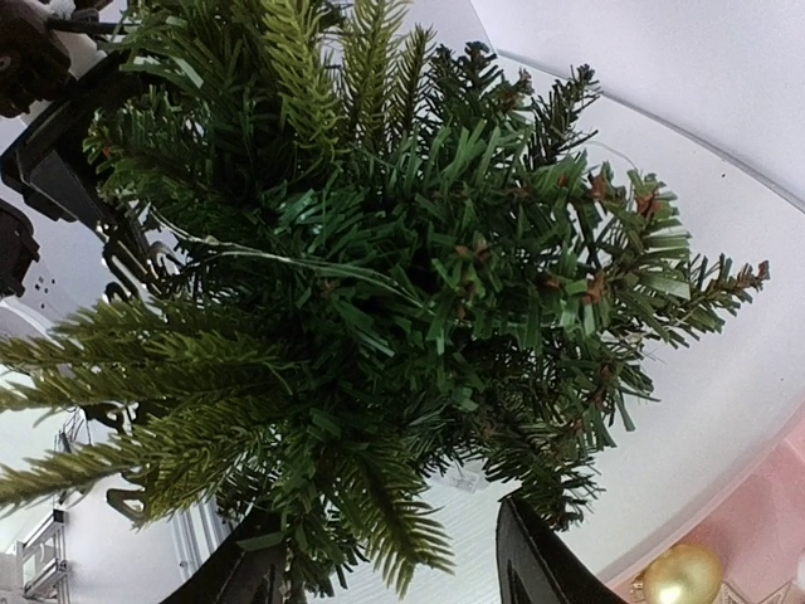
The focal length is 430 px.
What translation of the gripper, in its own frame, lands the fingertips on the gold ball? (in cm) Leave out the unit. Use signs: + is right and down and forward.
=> +19.0, +15.7, +3.5
